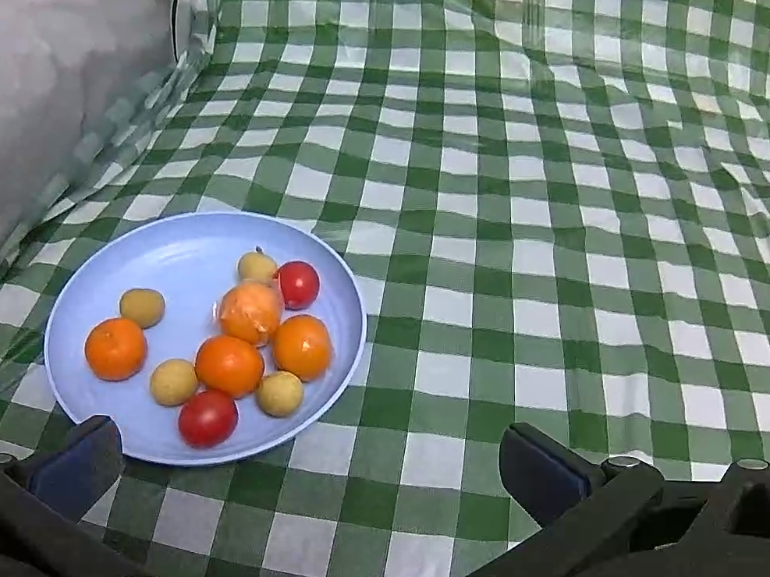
> Does the tomato at (x=209, y=417) come before or after the image centre in a right-to-left scan?
A) after B) before
A
> If x were measured leftward from the right edge, which of the yellow fruit at (x=175, y=382) and the image centre would have the higher x, the object or the centre?
A) the centre B) the object
B
